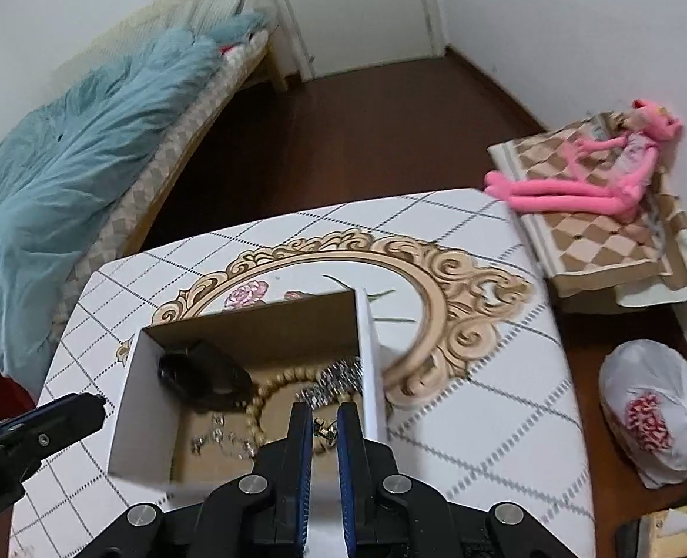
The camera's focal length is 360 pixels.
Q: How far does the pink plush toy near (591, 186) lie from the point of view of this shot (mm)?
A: The camera is 624 mm from the pink plush toy near (591, 186).
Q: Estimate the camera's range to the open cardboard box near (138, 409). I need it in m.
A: About 0.226 m.
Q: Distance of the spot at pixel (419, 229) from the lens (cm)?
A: The depth is 35.1 cm.
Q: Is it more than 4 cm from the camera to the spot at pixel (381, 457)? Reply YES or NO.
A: YES.
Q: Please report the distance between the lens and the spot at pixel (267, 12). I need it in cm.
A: About 162.2 cm.
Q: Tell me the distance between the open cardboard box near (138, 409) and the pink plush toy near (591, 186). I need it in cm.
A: 84.5 cm or so.
